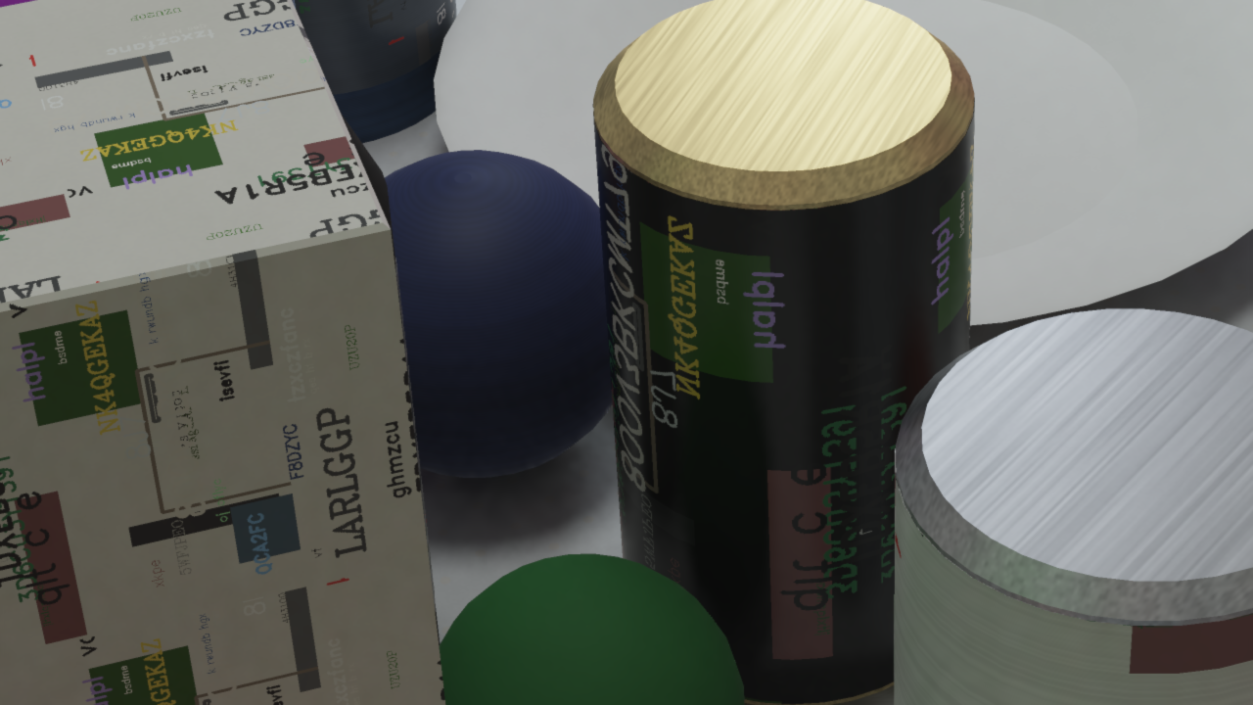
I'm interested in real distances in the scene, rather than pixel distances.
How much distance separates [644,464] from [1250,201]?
0.602ft

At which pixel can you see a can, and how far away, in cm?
(780, 313), 53.1 cm

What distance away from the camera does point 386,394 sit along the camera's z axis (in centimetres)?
42.5

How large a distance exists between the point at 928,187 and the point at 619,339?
0.067 m

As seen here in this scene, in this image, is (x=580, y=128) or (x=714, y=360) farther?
(x=580, y=128)

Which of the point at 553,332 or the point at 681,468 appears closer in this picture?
the point at 681,468

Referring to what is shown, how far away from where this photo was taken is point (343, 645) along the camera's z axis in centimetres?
44.9

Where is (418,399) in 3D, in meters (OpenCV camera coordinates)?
(-0.041, 0.009, 0.614)

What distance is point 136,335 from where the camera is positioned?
40.8cm

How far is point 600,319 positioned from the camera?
0.619m

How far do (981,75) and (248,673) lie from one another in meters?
0.358

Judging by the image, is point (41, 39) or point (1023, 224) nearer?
point (41, 39)

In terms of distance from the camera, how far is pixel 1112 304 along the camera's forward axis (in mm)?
688

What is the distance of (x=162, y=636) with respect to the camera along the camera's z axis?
0.438 metres

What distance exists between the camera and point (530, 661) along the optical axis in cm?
52.8

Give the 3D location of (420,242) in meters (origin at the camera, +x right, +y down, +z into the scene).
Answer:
(-0.040, -0.021, 0.611)

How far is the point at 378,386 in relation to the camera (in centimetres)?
42.4

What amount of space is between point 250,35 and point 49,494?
0.075m
